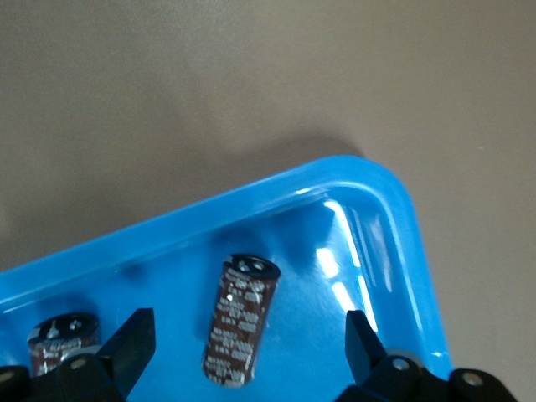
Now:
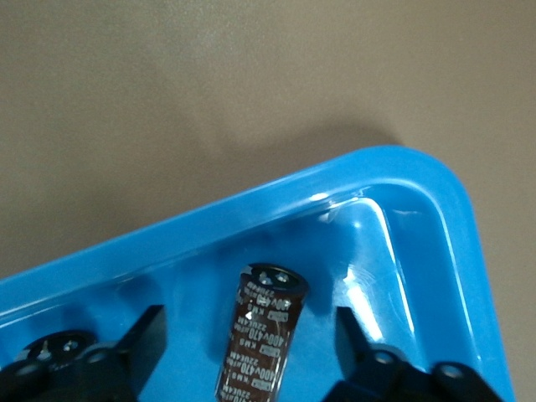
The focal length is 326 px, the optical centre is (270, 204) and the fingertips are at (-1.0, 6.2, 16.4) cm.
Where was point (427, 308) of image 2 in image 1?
[381, 291]
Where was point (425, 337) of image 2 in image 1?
[381, 316]
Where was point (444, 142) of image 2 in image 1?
[397, 151]
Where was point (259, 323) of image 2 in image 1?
[238, 303]
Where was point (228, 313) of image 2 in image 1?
[212, 294]
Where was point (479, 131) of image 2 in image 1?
[426, 141]
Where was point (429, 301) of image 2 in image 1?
[382, 285]
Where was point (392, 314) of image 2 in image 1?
[354, 297]
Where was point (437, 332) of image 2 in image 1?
[390, 311]
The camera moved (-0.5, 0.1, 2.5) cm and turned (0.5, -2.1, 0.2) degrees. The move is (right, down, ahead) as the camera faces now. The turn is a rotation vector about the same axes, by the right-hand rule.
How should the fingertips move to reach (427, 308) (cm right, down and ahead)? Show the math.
Same point in image 1: (381, 291)
Lens distortion: small
With the camera's turn undone = (381, 291) rotated by (-0.5, 2.1, -0.2) degrees = (395, 295)
Disparity in x = 395 - 427 = -32 px
Pixels from centre = 395 - 270 = 125 px
Depth = (focal length * move right - pixels from centre * move ahead) / disparity = (326 * (-0.5) - 125 * 2.5) / (-32) = (-163 - 312.5) / (-32) = -475.5 / (-32) = 14.9 cm
Right of the camera = (x - centre x) * depth / focal length = (427 - 270) * 14.9 / 326 = 7.2 cm
Down from the camera = (y - centre y) * depth / focal length = (308 - 204) * 14.9 / 326 = 4.8 cm
From the fingertips = (right, down, depth) - fingertips = (7.2, 4.8, 14.9) - (-1.0, 6.2, 16.4) = (8.2, -1.4, -1.5) cm
Would the fingertips close on that exact spot? no
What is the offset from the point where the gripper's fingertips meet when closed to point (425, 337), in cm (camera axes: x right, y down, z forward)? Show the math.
Same point in image 1: (381, 316)
Lens distortion: small
With the camera's turn undone = (381, 316) rotated by (-0.5, 2.1, -0.2) degrees = (395, 320)
Disparity in x = 395 - 425 = -30 px
Pixels from centre = 395 - 270 = 125 px
Depth = (focal length * move right - pixels from centre * move ahead) / disparity = (326 * (-0.5) - 125 * 2.5) / (-30) = (-163 - 312.5) / (-30) = -475.5 / (-30) = 15.8 cm
Right of the camera = (x - centre x) * depth / focal length = (425 - 270) * 15.8 / 326 = 7.5 cm
Down from the camera = (y - centre y) * depth / focal length = (337 - 204) * 15.8 / 326 = 6.4 cm
From the fingertips = (right, down, depth) - fingertips = (7.5, 6.4, 15.8) - (-1.0, 6.2, 16.4) = (8.5, 0.2, -0.6) cm
Would the fingertips close on that exact spot? no
